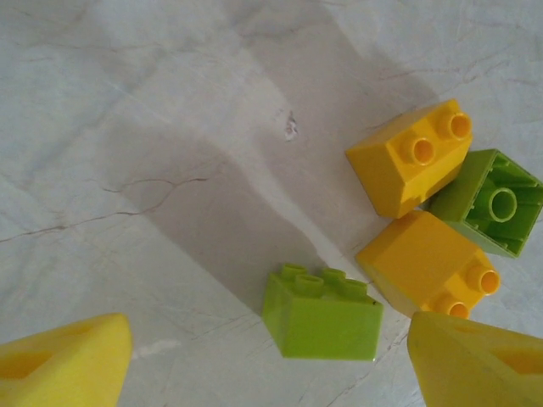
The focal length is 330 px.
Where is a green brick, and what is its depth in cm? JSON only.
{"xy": [323, 317], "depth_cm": 10.2}
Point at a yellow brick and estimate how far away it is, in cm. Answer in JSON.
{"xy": [402, 164], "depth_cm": 10.8}
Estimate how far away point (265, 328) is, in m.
0.13
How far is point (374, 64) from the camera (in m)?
0.14
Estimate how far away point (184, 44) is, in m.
0.12
